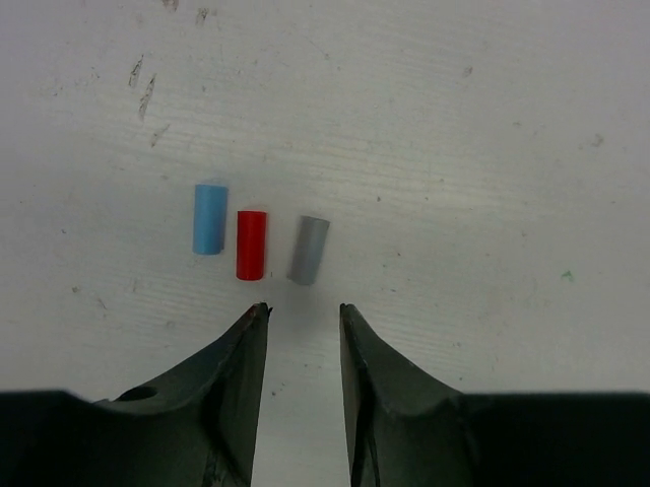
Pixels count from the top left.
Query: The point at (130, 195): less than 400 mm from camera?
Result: yes
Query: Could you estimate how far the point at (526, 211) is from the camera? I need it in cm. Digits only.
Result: 19
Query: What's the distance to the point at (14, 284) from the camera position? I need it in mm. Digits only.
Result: 172
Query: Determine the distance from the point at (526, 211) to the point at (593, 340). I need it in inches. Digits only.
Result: 3
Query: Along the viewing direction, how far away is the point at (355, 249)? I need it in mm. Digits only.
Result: 186
